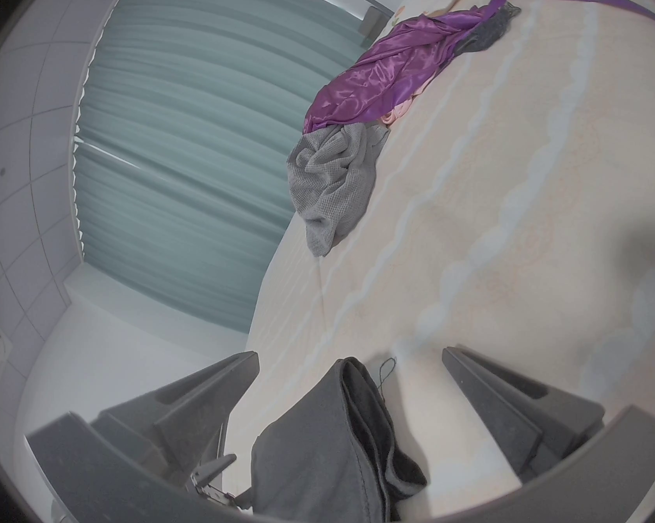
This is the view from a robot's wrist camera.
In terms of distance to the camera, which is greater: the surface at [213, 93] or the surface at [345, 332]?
The surface at [213, 93]
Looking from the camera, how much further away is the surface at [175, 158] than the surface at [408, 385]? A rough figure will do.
117 centimetres
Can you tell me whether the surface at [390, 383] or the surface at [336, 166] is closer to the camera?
The surface at [390, 383]
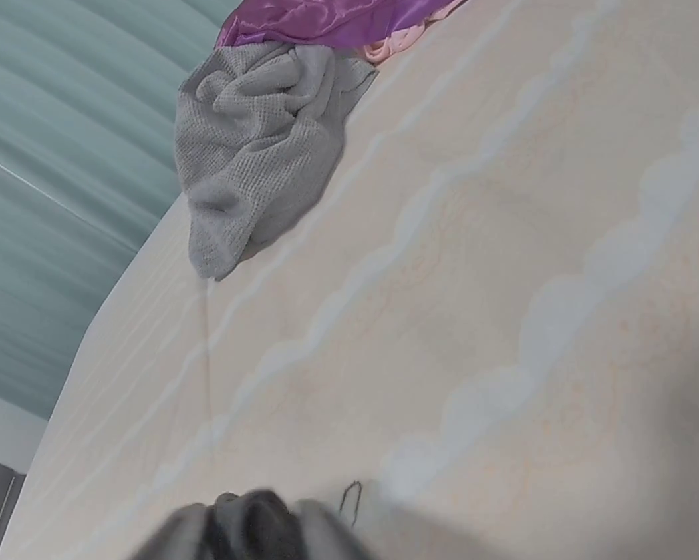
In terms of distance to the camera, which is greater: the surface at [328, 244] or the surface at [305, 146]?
The surface at [305, 146]
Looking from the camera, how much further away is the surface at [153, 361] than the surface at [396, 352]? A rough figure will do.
17 centimetres
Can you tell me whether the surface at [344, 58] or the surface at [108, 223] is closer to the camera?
The surface at [344, 58]
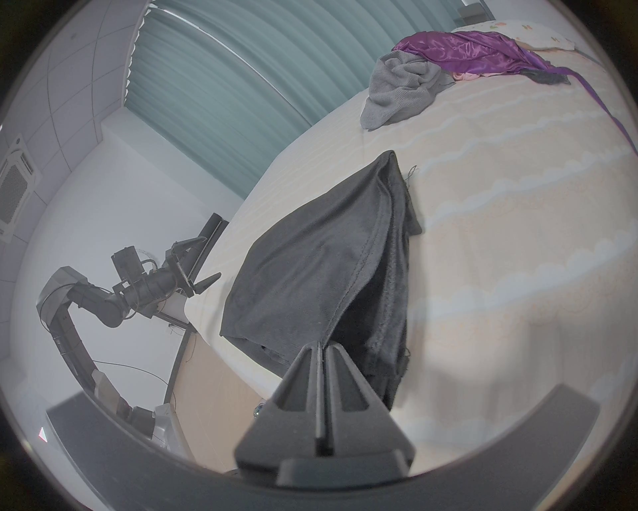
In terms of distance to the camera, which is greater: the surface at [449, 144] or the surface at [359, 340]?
The surface at [449, 144]
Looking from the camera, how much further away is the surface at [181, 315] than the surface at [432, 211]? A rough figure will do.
185 centimetres
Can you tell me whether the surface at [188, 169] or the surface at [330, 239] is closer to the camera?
The surface at [330, 239]
